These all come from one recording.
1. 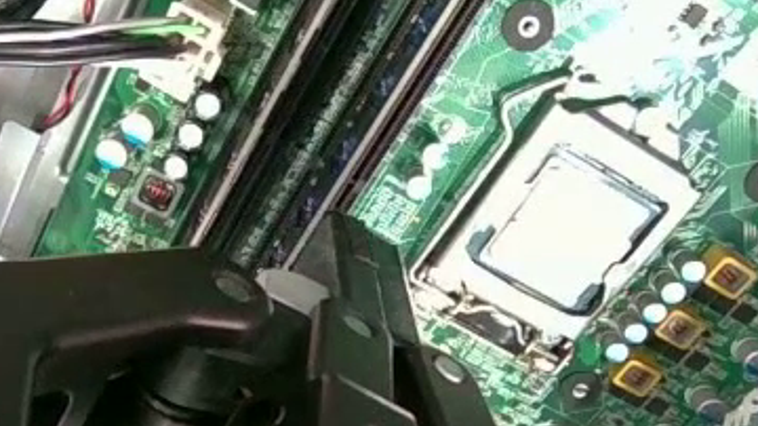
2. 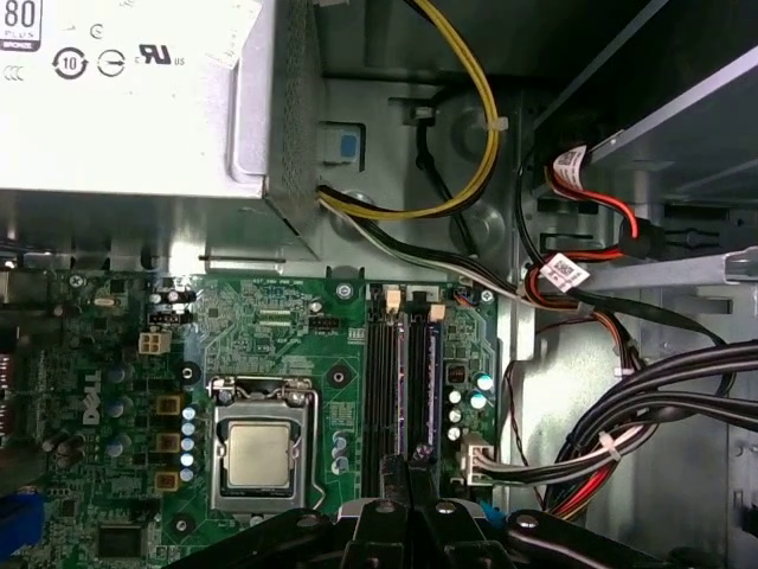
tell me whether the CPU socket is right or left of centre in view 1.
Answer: right
